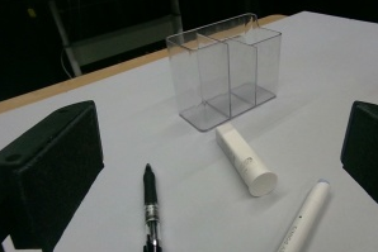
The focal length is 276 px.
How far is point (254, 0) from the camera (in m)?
1.538
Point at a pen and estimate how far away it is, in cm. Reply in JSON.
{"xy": [150, 217], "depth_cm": 22.5}
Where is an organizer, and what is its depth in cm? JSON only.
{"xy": [223, 69], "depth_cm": 30.2}
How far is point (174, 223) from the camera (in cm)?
22.9
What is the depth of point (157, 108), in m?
0.386
